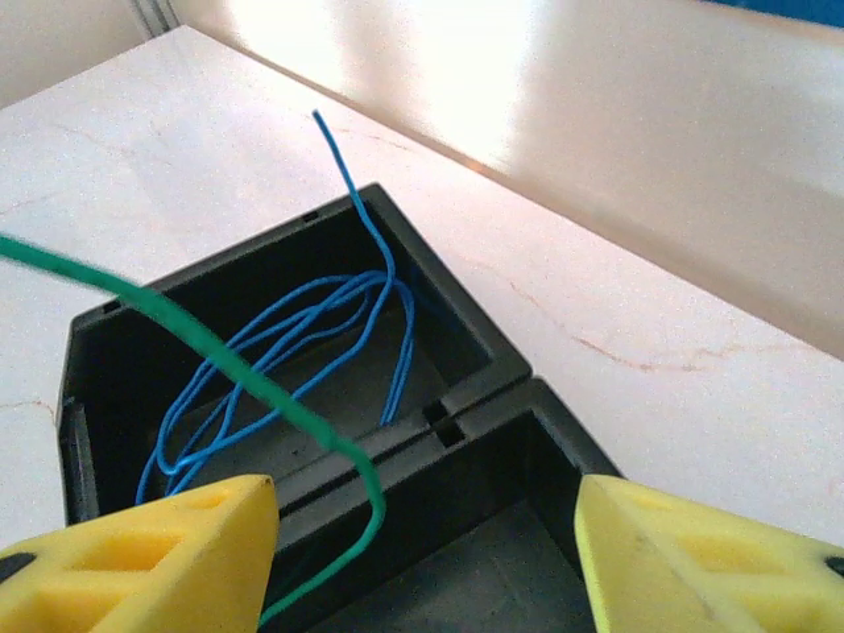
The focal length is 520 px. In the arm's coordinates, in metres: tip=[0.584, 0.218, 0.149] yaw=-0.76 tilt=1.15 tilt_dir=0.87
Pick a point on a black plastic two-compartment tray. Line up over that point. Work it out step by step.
Black plastic two-compartment tray: pixel (455, 297)
Going straight down, the gripper lands at: (463, 617)
Gap right in the image: about 0.004 m
Gap up in the image: about 0.091 m
Image right, in the arm's axes = (cos(yaw), sin(yaw)) = (cos(-0.76), sin(-0.76)) = (0.725, -0.689)
Image up, in the arm's axes = (-sin(yaw), cos(yaw)) = (0.689, 0.725)
Move = gap right * image right + gap up * image up = 0.004 * (0.725, -0.689) + 0.091 * (0.689, 0.725) = (0.066, 0.063) m
Goal = tip + move = (0.584, 0.218) + (0.066, 0.063) = (0.650, 0.281) m
Length of the move = sqrt(0.066^2 + 0.063^2) = 0.091 m
Lined up to begin with (within 0.02 m)? 0.091 >= 0.02, so no
